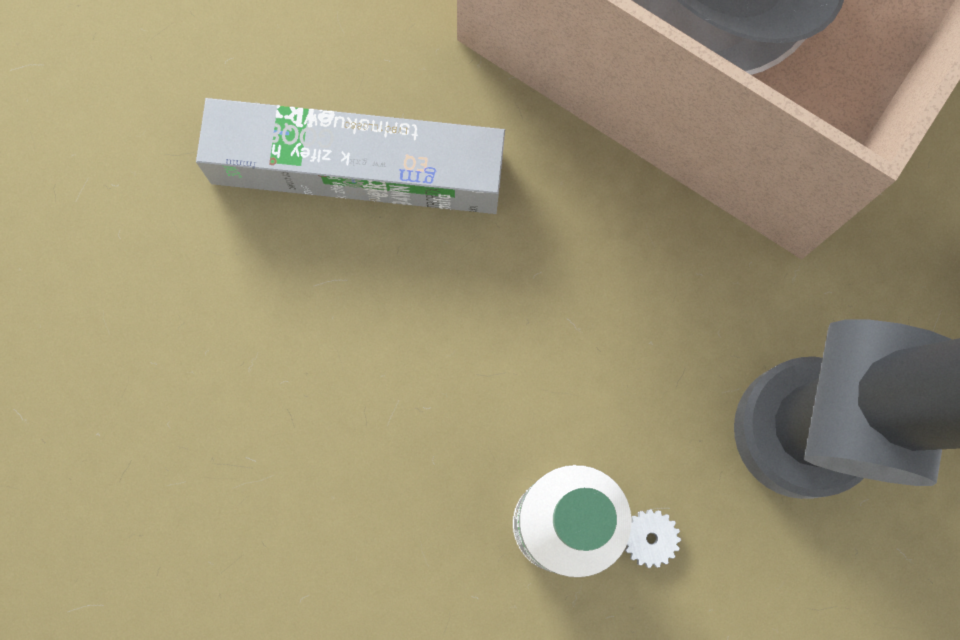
Measure the box for me, longest side. In centimeters, please.

18 centimeters

What's the box's width, in centimeters?

5 centimeters

distance from camera to the gear, in centimeters?

73 centimeters

